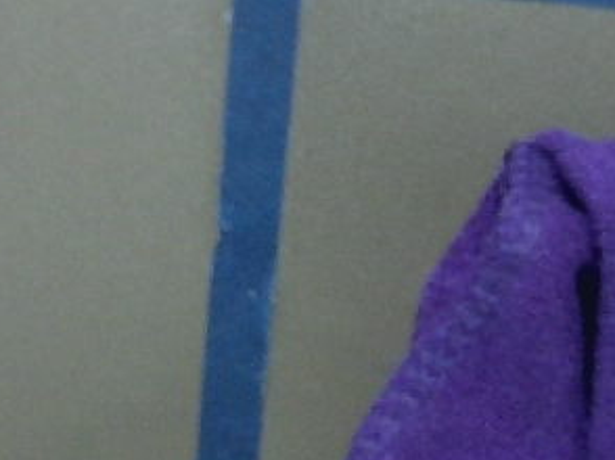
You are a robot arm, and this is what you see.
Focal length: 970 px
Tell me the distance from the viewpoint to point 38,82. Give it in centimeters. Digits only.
17.8
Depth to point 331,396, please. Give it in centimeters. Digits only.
17.6
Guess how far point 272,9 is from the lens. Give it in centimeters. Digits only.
17.4
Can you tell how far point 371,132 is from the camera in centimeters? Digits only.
17.4
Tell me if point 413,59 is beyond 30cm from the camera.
no
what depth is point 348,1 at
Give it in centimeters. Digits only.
17.3
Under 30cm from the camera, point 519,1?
yes
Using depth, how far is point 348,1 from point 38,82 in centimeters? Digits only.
5.6
